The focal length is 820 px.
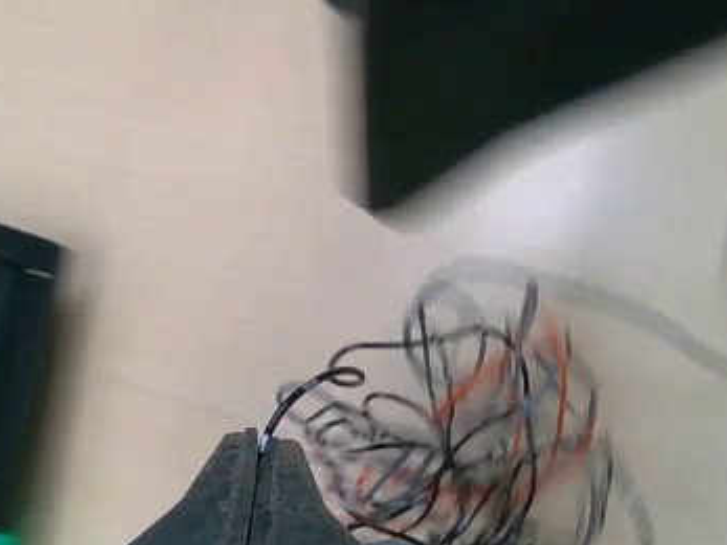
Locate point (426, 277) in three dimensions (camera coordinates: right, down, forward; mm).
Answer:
(24, 3, 331)

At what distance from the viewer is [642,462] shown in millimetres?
288

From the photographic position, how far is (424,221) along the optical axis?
34.1 centimetres

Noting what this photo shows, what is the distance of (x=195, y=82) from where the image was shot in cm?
39.3

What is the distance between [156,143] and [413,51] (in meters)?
0.282

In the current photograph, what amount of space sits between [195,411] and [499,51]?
241mm

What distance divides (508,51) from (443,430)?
202 mm

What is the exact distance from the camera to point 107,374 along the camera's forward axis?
13.71 inches

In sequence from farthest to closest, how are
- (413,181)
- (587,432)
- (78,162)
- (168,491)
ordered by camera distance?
(78,162) > (168,491) > (587,432) > (413,181)

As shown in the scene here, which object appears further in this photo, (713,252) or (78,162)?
(78,162)

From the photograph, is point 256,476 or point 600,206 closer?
point 256,476

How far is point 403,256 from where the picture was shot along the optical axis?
337 mm

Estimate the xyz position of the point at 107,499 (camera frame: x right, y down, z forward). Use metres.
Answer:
(-0.107, 0.095, 0.327)

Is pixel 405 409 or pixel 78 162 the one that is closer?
pixel 405 409

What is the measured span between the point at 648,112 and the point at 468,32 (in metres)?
0.233

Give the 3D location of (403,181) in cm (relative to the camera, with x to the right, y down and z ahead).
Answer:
(0.7, -1.6, 14.7)

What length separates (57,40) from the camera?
0.424 meters

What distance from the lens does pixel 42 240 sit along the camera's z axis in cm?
33.2

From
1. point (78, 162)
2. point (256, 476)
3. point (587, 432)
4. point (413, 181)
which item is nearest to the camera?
point (256, 476)

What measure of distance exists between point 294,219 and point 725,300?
6.70 inches

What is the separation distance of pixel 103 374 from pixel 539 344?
7.23 inches

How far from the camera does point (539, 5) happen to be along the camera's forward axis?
12.2 cm

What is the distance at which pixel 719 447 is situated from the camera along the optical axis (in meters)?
0.284
